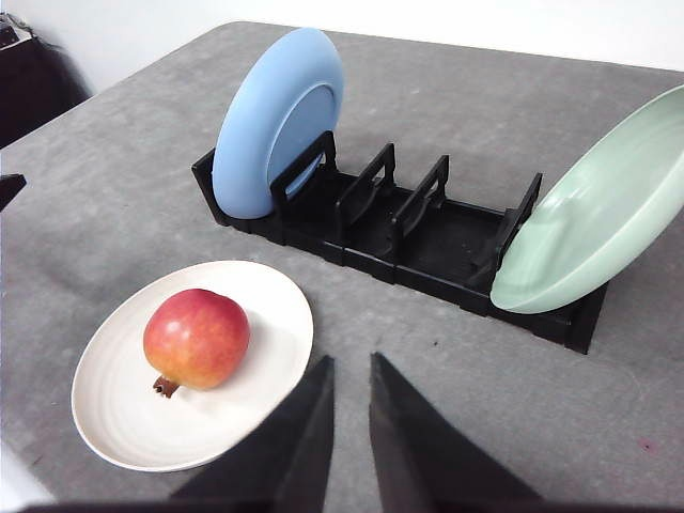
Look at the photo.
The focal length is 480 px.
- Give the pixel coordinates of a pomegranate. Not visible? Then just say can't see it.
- (x=195, y=338)
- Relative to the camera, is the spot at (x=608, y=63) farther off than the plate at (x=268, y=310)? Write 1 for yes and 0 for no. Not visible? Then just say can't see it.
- 1
